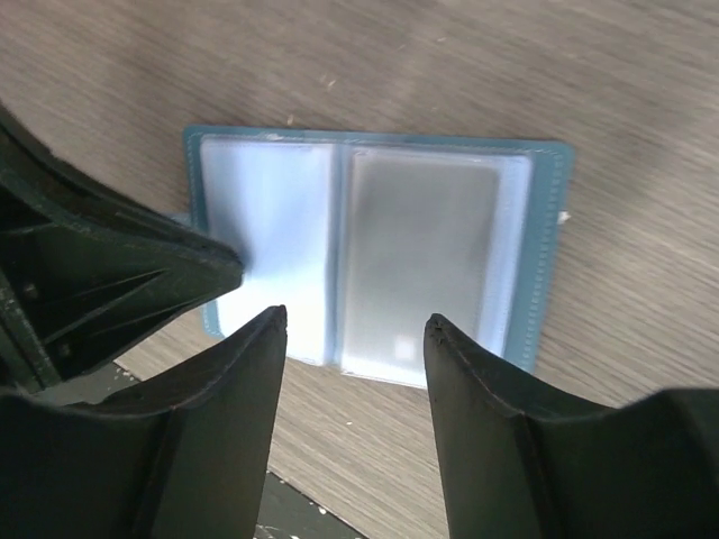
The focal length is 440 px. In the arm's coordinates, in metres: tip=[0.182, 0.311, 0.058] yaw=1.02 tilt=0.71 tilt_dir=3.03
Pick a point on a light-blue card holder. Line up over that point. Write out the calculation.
Light-blue card holder: at (371, 233)
Where the gripper would land: (381, 295)
Offset right in the picture ≈ -0.004 m
Offset up in the picture ≈ 0.026 m
Picture right, in the arm's axes = (cos(yaw), sin(yaw)) = (cos(1.02), sin(1.02)) = (0.523, 0.852)
Picture up, in the arm's axes = (-sin(yaw), cos(yaw)) = (-0.852, 0.523)
Move = offset right × picture right + offset up × picture up = -0.004 × (0.523, 0.852) + 0.026 × (-0.852, 0.523) = (-0.024, 0.010) m
Target = tip + move = (0.182, 0.311) + (-0.024, 0.010) = (0.158, 0.321) m
Distance to move = √((-0.024)² + 0.010²) = 0.026 m
Lined up already (within 0.02 m)? 0.026 ≥ 0.02, so no
